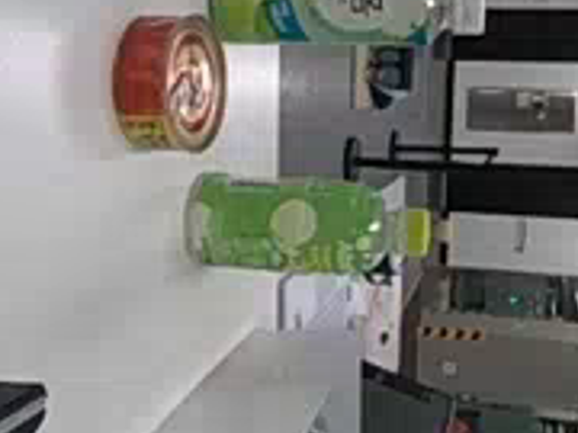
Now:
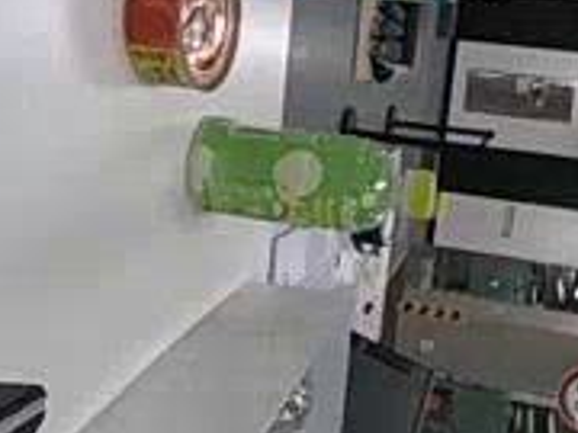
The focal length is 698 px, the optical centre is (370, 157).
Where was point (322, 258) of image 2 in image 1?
[330, 295]
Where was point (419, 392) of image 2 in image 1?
[440, 421]
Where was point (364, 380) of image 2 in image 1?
[384, 411]
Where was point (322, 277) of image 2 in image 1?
[332, 314]
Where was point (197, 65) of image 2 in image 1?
[187, 128]
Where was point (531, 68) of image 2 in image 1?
[530, 82]
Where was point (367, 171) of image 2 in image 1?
[361, 214]
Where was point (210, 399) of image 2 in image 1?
out of view
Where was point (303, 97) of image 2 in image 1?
[303, 133]
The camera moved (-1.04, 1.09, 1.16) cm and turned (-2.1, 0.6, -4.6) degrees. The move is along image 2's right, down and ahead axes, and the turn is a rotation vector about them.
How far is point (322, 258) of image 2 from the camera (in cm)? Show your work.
In image 1: (330, 295)
Lens distortion: small
Corrected for the turn = (330, 295) rotated by (2.1, -0.6, 4.6) degrees = (313, 265)
Disparity in x = 313 - 322 = -9 px, too small to triangulate
Estimated depth ≈ 123.3 cm
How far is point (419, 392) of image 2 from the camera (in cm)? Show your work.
In image 1: (440, 421)
Lens distortion: small
Corrected for the turn = (440, 421) rotated by (2.1, -0.6, 4.6) degrees = (412, 396)
Disparity in x = 412 - 419 = -7 px, too small to triangulate
Estimated depth ≈ 119.1 cm
